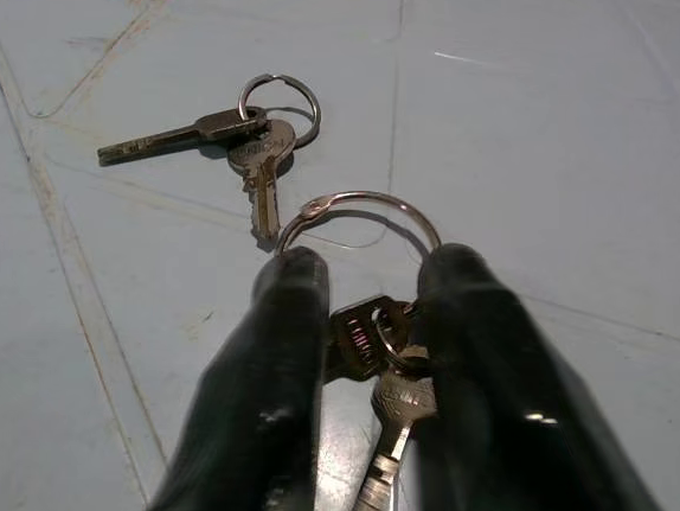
- please estimate depth for point (212, 33)
- ~7.2 inches
- Farther one, point (628, 49) or point (77, 84)?
- point (628, 49)
- Compute the depth of point (421, 288) in camera coordinates.
- ~4.3 inches
